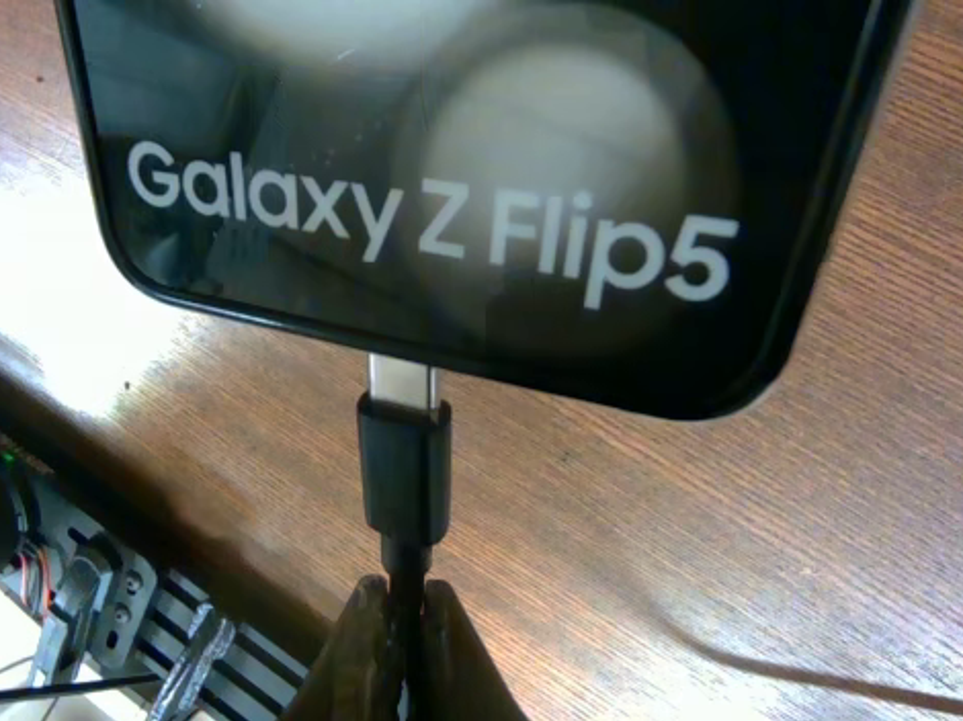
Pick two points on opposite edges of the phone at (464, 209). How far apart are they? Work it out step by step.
Actual size ≈ 6.7 cm
Edges: (99, 209), (839, 209)
Apparent size = 839 − 99 = 740 px
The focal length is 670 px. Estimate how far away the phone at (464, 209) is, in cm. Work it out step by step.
Depth = focal length × actual size / apparent size = 670 × 6.7 / 740 = 6.1 cm
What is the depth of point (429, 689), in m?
0.064
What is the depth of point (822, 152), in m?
0.047
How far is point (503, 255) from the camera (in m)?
0.058
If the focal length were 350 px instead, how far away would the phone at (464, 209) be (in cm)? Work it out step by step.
Depth = focal length × actual size / apparent size = 350 × 6.7 / 740 = 3.2 cm
